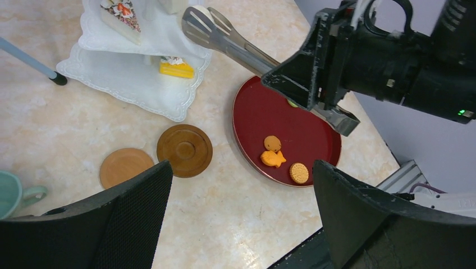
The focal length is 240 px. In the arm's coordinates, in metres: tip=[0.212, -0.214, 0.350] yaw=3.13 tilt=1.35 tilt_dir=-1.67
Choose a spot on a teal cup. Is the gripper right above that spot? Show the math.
Teal cup: pixel (18, 198)
Going straight down, the gripper lands at: (171, 224)
Gap right in the image ≈ -0.204 m
Gap up in the image ≈ 0.015 m
Image right, in the arm's axes = (cos(yaw), sin(yaw)) = (cos(3.13), sin(3.13)) = (-1.000, 0.012)
Image up, in the arm's axes = (-sin(yaw), cos(yaw)) = (-0.012, -1.000)
Move = gap right · image right + gap up · image up = -0.204 · (-1.000, 0.012) + 0.015 · (-0.012, -1.000) = (0.204, -0.017) m
Target = tip + move = (0.212, -0.214) + (0.204, -0.017) = (0.416, -0.231) m
Length of the move = √(0.204² + (-0.017)²) = 0.205 m
Lined up (within 0.02 m)? 0.205 ≥ 0.02, so no
